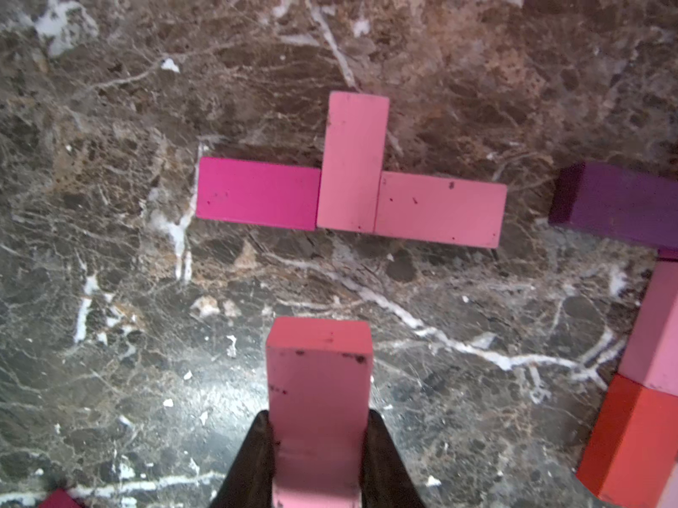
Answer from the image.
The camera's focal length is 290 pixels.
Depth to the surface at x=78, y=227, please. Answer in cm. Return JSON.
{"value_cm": 14.9}
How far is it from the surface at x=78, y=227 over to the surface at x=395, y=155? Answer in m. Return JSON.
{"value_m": 0.180}
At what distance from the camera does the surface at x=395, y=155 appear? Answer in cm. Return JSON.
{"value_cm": 15.7}
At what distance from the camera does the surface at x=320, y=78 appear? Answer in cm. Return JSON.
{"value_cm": 15.1}
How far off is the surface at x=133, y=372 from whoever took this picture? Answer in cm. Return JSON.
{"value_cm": 15.6}
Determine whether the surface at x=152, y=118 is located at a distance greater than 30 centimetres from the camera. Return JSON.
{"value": false}
